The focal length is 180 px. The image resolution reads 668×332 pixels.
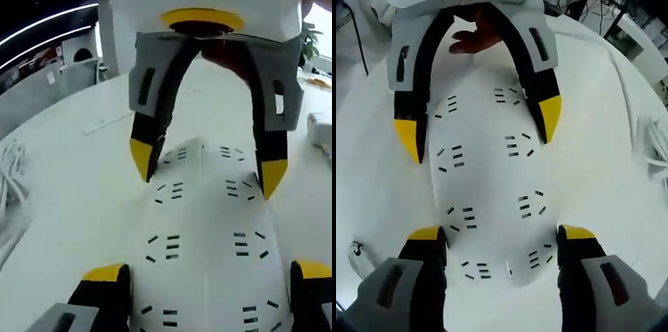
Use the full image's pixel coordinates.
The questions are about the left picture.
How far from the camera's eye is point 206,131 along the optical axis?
0.25m

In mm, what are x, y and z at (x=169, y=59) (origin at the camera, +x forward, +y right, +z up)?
(103, -1, 67)

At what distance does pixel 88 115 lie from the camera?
410 millimetres

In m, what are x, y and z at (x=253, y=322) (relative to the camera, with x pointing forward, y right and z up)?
(0.057, 0.037, -0.075)

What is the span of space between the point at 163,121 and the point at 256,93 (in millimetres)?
68

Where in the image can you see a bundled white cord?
(3, 181)

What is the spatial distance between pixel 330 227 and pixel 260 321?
0.11 metres

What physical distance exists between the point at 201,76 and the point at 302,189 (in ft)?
1.74

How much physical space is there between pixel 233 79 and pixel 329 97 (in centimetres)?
33.0

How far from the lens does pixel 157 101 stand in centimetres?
12.1

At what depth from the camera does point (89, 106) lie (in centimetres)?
47.2

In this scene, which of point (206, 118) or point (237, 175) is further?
point (206, 118)

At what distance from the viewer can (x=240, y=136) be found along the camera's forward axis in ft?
0.76

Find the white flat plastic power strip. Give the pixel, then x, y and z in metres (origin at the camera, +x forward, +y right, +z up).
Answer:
(206,249), at (0.091, 0.021, -0.046)

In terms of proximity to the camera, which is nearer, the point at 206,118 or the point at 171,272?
the point at 171,272

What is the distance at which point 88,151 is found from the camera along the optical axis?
0.26 m

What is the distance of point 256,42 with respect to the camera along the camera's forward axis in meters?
0.08

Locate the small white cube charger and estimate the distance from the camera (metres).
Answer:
(321,129), 0.175 metres

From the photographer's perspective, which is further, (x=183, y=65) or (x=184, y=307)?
(x=183, y=65)

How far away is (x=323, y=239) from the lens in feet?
0.32
